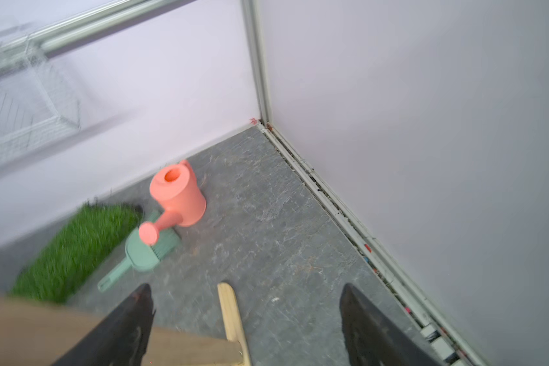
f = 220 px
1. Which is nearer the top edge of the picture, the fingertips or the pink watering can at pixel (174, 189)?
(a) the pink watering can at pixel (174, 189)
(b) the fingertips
(a) the pink watering can at pixel (174, 189)
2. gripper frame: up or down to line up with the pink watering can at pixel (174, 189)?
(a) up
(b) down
(b) down
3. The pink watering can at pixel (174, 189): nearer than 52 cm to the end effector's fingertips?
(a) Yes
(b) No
(a) Yes
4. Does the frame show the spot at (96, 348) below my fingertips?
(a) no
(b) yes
(b) yes
